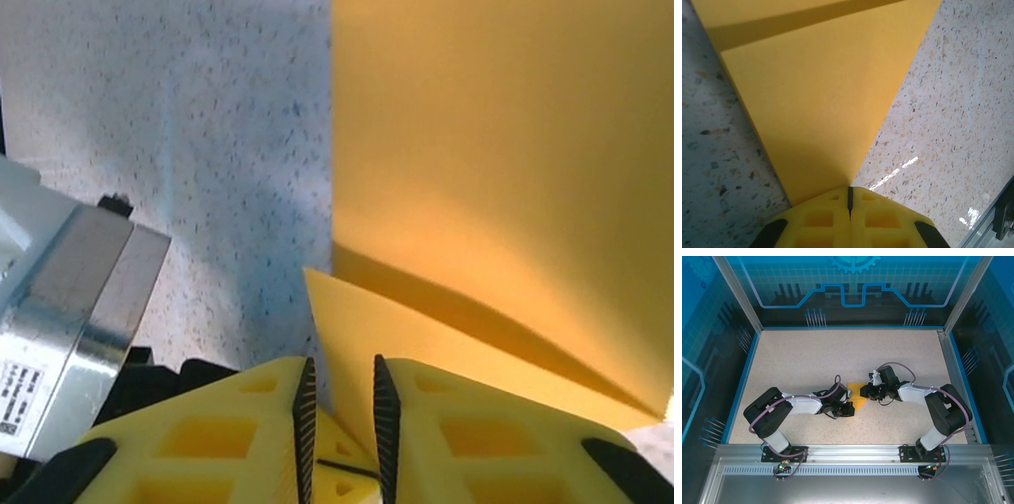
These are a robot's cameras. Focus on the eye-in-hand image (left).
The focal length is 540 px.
<question>Seen from my wrist camera, is the white-and-silver block at pixel [41, 289] above or below my line, and how far? Roughly is fine.</question>
<answer>0.01 m up.</answer>
<question>The sheet at pixel [528, 98]: left or right of the hand?</question>
<answer>Right.</answer>
<question>Where along the depth axis is the white-and-silver block at pixel [41, 289], counting from the camera? Roughly is fine.</question>
<answer>0.10 m.</answer>
<question>in my own camera frame should I move up or down so I'm pointing straight at the sheet at pixel [528, 98]</question>
<answer>Up.</answer>
